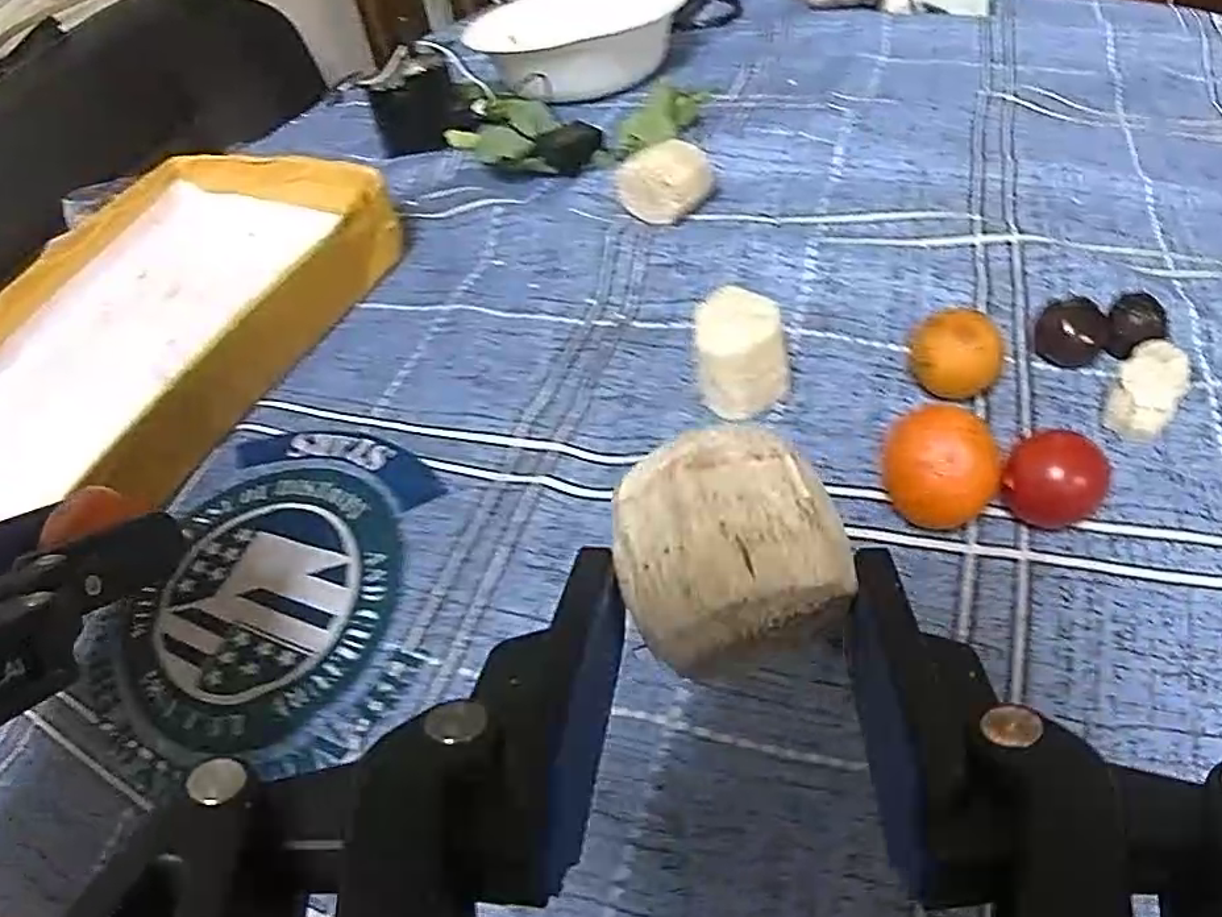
The horizontal direction the red tomato @ [1055, 478] must move in the image to reach the pale cut chunk @ [731, 551] is left.
Pushing the pale cut chunk @ [731, 551] to the red tomato @ [1055, 478] moves it, in depth from the camera, farther
